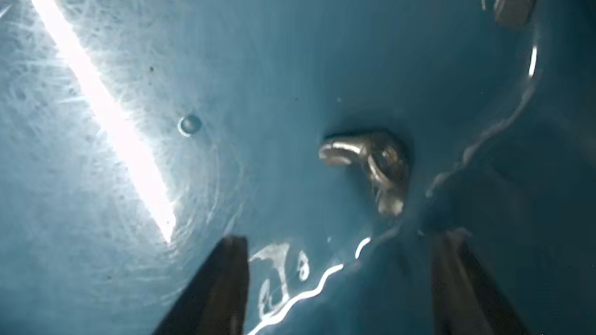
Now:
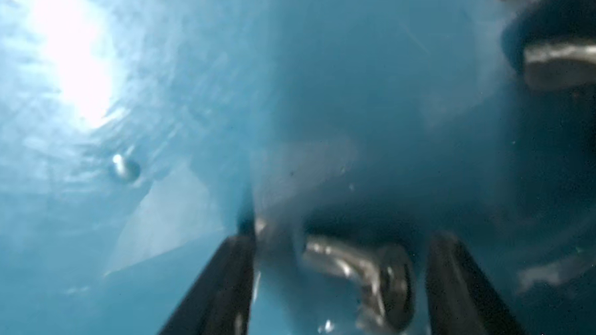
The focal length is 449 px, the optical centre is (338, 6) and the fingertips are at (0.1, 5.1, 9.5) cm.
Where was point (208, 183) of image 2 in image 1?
[243, 119]
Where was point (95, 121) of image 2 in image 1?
[164, 94]
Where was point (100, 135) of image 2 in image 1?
[169, 102]
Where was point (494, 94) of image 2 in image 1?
[406, 1]
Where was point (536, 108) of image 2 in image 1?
[443, 4]
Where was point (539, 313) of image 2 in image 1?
[495, 154]
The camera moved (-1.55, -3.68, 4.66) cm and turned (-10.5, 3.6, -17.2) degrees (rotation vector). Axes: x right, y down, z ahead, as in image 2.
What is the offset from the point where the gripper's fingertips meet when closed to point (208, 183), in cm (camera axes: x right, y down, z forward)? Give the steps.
In image 1: (243, 119)
Lens distortion: small
With the camera's turn undone = (243, 119) rotated by (10.5, -3.6, 17.2) degrees = (199, 0)
Disparity in y = 0 − 183 = -183 px
Pixels from centre = 0 − 6 = -6 px
Depth = (focal length × move down − pixels from centre × move ahead) ÷ disparity = (449 × (-3.68) − (-6) × 4.66) ÷ (-183) = (-1652.32 − (-27.96)) ÷ (-183) = -1624.36 ÷ (-183) = 8.9 cm
Right of the camera ≈ -2.6 cm
Down from the camera ≈ 3.2 cm
From the fingertips = (right, down, depth) − fingertips = (-2.6, 3.2, 8.9) − (0.1, 5.1, 9.5) = (-2.7, -1.9, -0.6) cm
Between the fingers? no
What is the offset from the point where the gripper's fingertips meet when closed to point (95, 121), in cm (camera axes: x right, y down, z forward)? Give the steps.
In image 1: (164, 94)
Lens distortion: small
With the camera's turn undone = (164, 94) rotated by (10.5, -3.6, 17.2) degrees = (126, -47)
Disparity in y = -47 − 121 = -168 px
Pixels from centre = -47 − 6 = -53 px
Depth = (focal length × move down − pixels from centre × move ahead) ÷ disparity = (449 × (-3.68) − (-53) × 4.66) ÷ (-168) = (-1652.32 − (-246.98)) ÷ (-168) = -1405.34 ÷ (-168) = 8.4 cm
Right of the camera = (x − centre x) × depth ÷ focal length = (95 − 338) × 8.4 ÷ 449 = -4.5 cm
Down from the camera = (y − centre y) × depth ÷ focal length = (121 − 6) × 8.4 ÷ 449 = 2.2 cm
From the fingertips = (right, down, depth) − fingertips = (-4.5, 2.2, 8.4) − (0.1, 5.1, 9.5) = (-4.6, -2.9, -1.1) cm
Between the fingers? no
